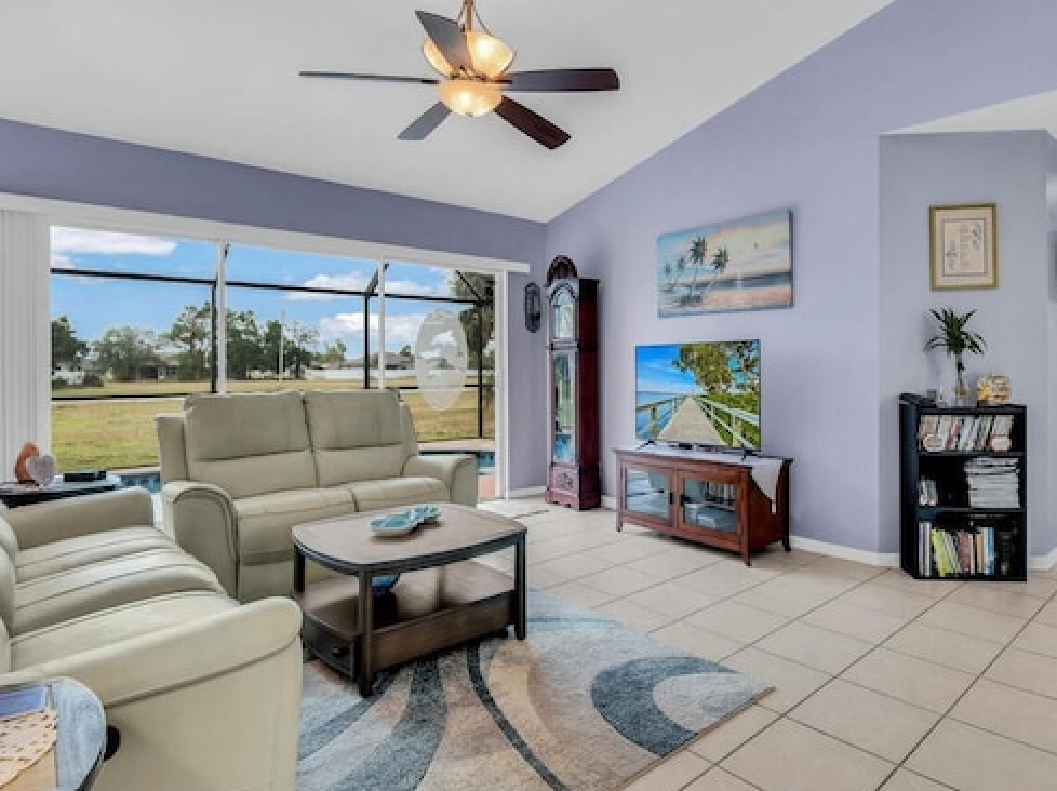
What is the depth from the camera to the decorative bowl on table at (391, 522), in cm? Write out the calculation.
Edges: (370, 530), (418, 520)
True size parallel to the image plane ~ 20.7 cm
Apparent size = sqrt((418 - 370)**2 + (530 - 520)**2) = 49 px
Focal length ~ 650 px
Depth = focal length * true size / apparent size = 650 * 20.7 / 49 = 274.6 cm
